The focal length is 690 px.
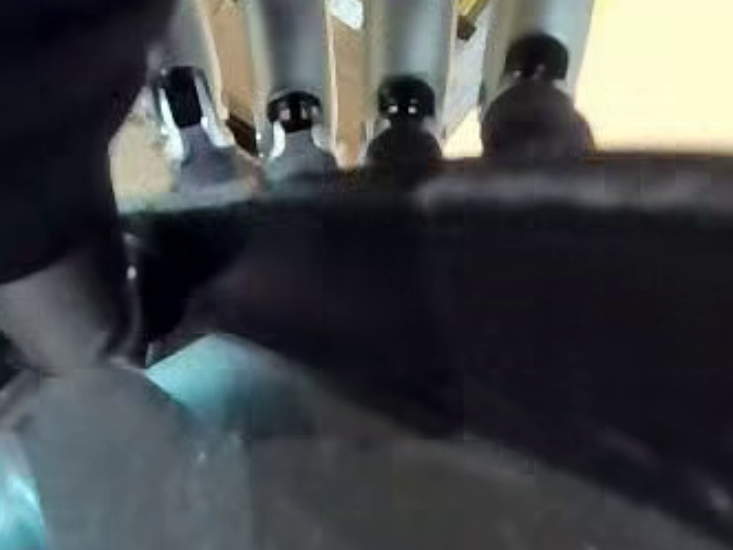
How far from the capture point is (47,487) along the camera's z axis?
0.291 ft

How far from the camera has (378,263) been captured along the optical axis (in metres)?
0.100

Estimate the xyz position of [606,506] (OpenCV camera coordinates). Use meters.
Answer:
(0.025, 0.025, 0.081)

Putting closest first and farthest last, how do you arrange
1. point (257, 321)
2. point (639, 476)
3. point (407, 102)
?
point (639, 476), point (257, 321), point (407, 102)

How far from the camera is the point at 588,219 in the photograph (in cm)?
9.4

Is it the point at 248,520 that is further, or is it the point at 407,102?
the point at 407,102

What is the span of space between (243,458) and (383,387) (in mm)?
21

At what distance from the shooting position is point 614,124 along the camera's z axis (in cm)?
36.3

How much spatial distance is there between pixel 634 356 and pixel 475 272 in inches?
0.84

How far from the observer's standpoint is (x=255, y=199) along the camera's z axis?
4.12 inches

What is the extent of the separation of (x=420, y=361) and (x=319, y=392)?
0.57 inches

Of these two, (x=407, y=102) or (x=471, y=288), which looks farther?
(x=407, y=102)

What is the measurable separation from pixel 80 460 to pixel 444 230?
5.9 cm

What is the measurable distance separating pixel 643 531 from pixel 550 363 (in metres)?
0.021

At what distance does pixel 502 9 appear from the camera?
120 mm

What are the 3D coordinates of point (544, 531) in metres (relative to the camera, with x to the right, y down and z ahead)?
(0.019, 0.028, 0.080)

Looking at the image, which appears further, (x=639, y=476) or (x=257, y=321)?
(x=257, y=321)

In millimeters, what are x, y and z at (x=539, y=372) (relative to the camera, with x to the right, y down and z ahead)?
(21, 12, 91)

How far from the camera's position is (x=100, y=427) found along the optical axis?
0.095 metres

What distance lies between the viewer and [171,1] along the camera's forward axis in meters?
0.064

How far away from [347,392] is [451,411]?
0.014 metres

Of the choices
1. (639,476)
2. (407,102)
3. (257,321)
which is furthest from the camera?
(407,102)

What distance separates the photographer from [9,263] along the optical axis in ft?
0.248
